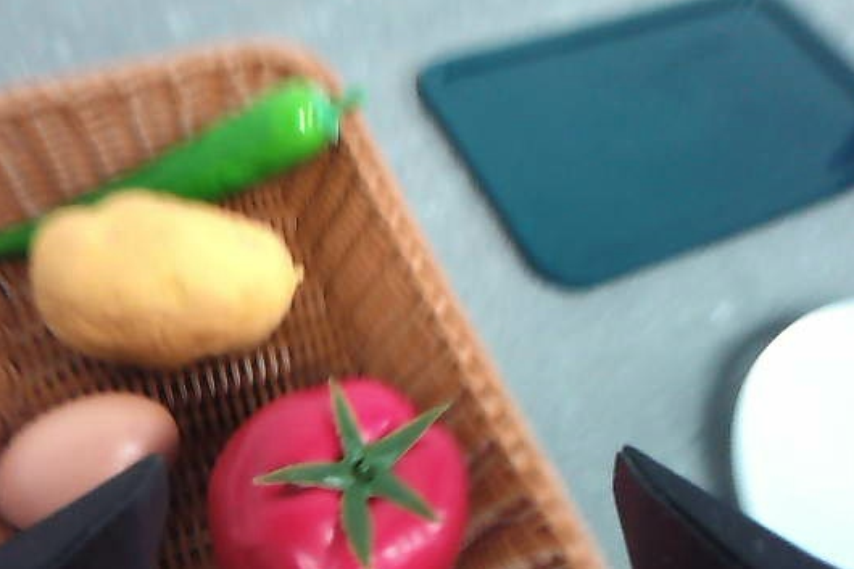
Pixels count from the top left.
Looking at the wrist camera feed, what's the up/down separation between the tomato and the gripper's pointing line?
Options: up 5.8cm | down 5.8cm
down 5.8cm
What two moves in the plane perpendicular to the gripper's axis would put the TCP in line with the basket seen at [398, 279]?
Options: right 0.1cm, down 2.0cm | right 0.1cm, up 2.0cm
right 0.1cm, down 2.0cm
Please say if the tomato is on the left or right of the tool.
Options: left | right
left
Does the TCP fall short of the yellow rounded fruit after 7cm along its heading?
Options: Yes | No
Yes
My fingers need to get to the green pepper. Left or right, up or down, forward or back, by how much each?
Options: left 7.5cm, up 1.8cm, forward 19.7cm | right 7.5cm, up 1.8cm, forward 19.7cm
left 7.5cm, up 1.8cm, forward 19.7cm
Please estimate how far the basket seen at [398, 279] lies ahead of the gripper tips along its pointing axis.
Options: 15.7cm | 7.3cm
15.7cm
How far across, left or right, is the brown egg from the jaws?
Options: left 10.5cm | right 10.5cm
left 10.5cm
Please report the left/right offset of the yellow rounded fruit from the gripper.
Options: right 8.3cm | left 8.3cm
left 8.3cm
